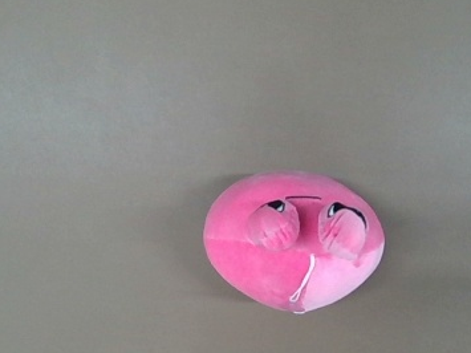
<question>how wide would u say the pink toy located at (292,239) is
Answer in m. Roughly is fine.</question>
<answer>Maybe 0.17 m.</answer>
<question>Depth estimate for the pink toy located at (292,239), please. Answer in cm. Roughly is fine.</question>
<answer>Somewhere near 46 cm.</answer>
